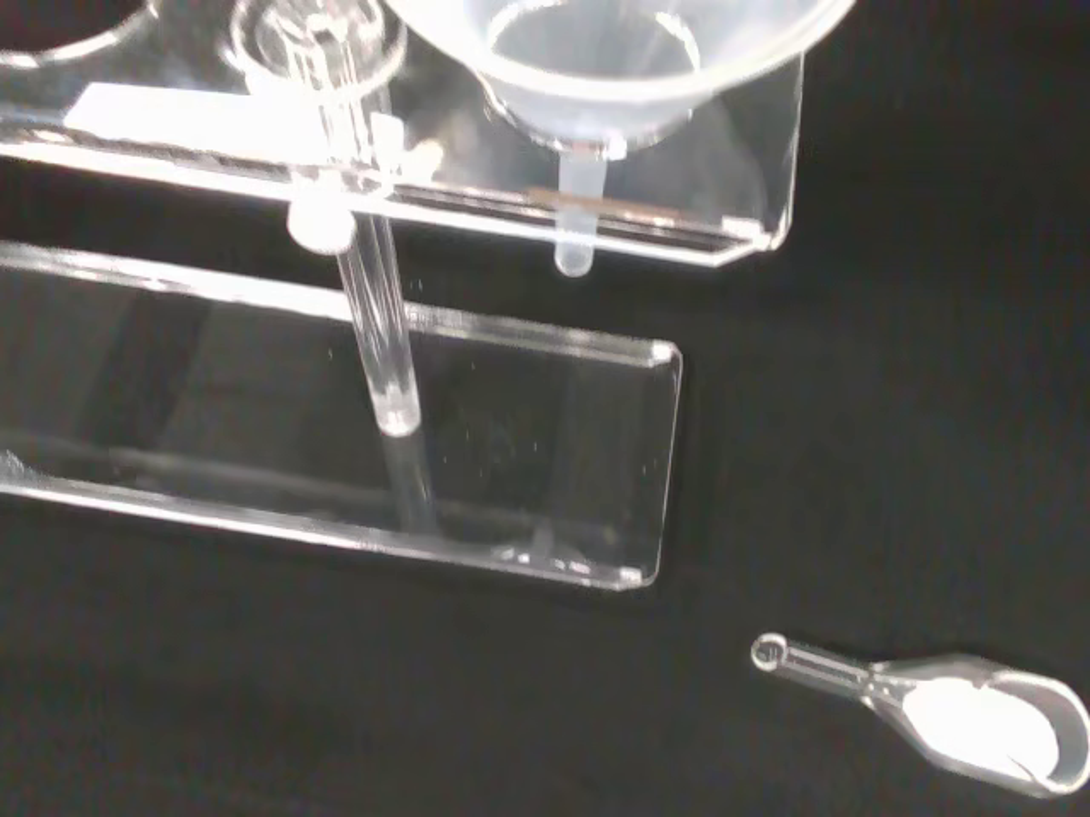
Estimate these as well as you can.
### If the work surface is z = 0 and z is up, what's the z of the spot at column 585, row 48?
7.8 in

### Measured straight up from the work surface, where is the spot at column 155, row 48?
7.1 in

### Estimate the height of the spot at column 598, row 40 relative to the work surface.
7.8 in

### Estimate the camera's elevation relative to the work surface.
13.4 in

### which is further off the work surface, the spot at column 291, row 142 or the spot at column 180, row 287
The spot at column 291, row 142

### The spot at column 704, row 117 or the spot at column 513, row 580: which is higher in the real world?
The spot at column 704, row 117

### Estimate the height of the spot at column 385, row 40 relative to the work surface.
7.2 in

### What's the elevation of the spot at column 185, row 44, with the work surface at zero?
7.1 in

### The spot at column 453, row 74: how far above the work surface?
7.2 in

